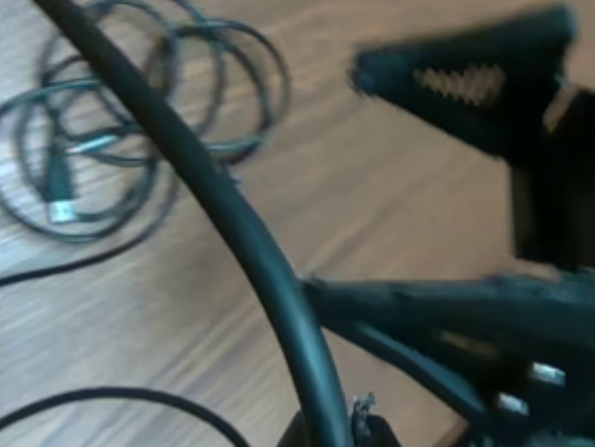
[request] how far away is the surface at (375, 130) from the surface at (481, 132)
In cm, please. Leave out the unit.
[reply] 29.3
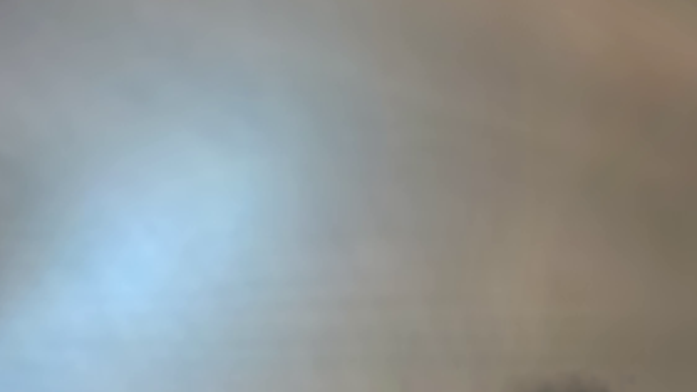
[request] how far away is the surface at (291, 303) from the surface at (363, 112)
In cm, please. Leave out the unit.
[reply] 12.0
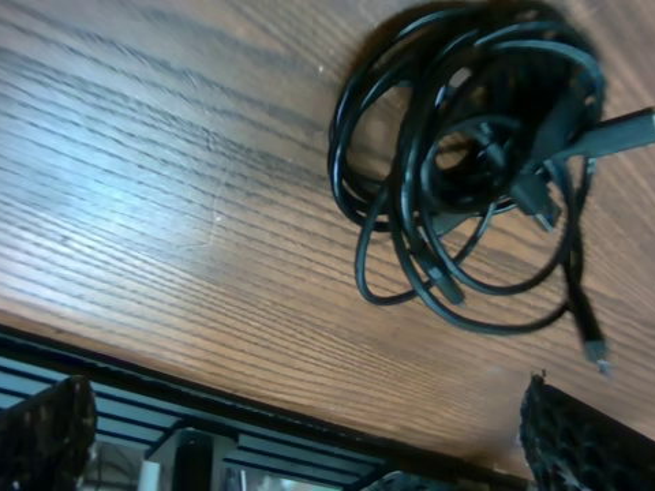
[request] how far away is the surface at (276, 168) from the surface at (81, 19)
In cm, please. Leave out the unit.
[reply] 9.0
